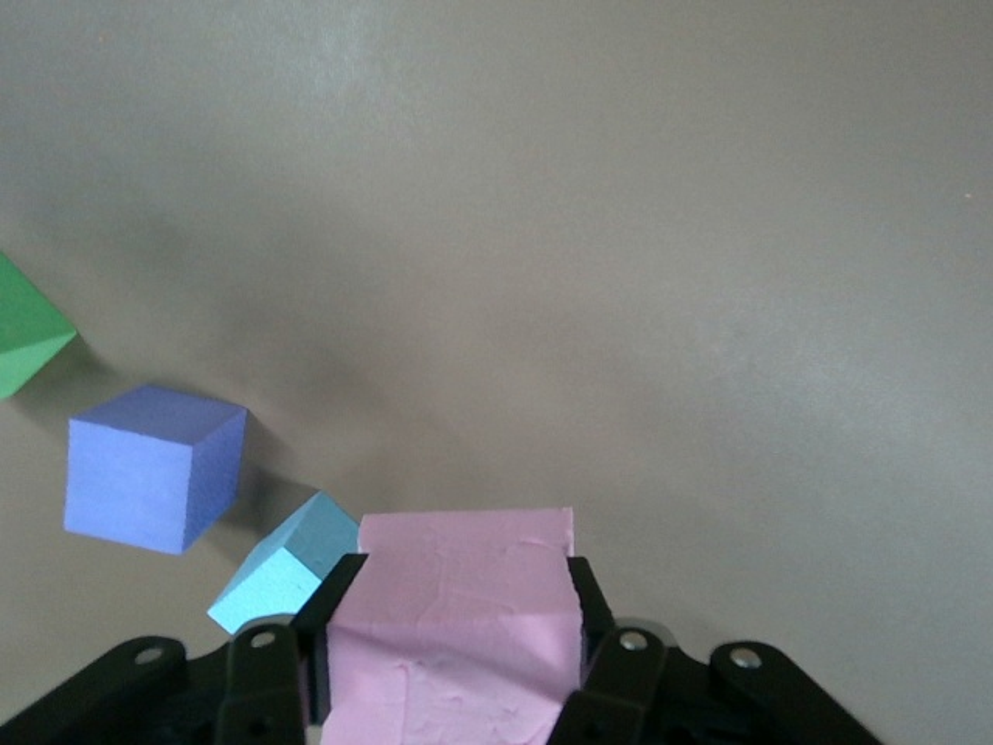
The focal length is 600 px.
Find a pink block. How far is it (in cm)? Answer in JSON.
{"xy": [456, 627], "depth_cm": 12.6}
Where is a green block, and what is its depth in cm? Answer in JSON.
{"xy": [36, 329], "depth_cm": 30.7}
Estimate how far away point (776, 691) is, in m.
0.098
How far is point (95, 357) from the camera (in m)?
0.334
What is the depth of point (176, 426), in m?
0.296
